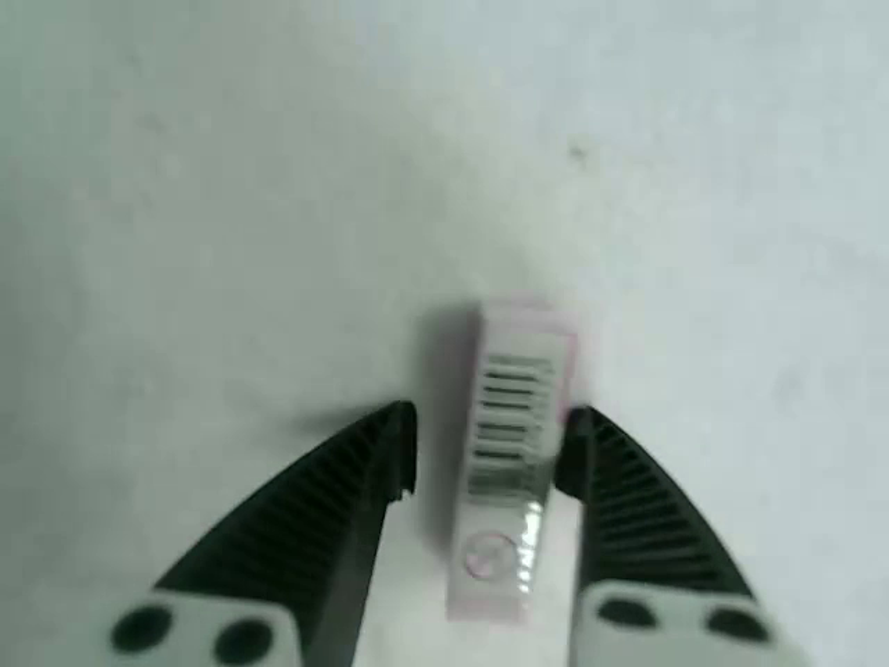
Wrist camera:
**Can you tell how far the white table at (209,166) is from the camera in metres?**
around 0.118m

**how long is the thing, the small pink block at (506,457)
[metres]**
around 0.066m

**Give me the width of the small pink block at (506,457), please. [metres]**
around 0.019m

